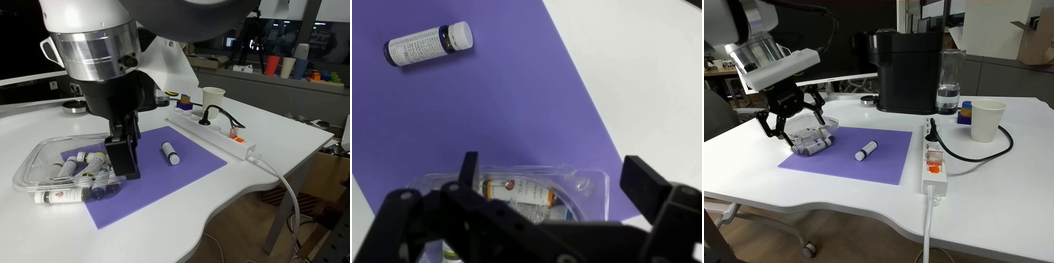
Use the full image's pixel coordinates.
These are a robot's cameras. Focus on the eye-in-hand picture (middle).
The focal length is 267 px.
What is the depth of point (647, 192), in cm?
13.3
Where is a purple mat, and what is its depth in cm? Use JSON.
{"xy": [486, 109], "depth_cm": 25.3}
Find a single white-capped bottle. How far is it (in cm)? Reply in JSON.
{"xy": [419, 46], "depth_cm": 23.3}
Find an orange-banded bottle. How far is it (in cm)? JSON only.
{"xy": [518, 191], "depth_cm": 23.1}
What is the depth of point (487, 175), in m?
0.242
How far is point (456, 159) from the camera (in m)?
0.269
